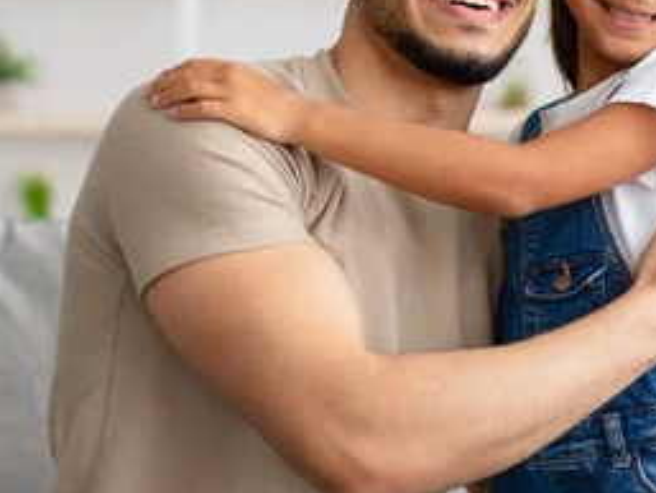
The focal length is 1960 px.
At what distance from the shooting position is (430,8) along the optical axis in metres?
1.82

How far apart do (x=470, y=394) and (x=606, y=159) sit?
30 cm

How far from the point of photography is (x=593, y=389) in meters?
1.59

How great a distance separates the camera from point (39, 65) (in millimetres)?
5995

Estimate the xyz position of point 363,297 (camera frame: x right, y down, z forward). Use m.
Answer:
(0.03, 0.04, 1.72)

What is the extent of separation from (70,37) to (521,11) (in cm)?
424

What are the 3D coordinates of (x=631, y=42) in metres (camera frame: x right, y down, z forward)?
(0.30, -0.20, 1.94)

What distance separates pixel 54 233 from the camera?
267cm

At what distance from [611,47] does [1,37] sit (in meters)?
4.25

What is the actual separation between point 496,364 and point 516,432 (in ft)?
0.19

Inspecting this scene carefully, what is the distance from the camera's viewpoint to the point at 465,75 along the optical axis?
6.01 feet

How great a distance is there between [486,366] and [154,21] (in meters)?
4.48

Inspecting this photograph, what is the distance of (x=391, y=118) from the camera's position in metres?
1.80

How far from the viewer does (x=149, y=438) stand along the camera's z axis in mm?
1689

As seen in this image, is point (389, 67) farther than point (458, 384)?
Yes

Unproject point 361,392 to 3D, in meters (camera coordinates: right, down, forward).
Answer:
(0.03, 0.11, 1.55)

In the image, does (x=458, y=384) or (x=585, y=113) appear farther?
(x=585, y=113)

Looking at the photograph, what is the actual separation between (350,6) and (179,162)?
38 centimetres

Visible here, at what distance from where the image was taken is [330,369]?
5.08ft

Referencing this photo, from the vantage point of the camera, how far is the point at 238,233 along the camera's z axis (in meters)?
1.56
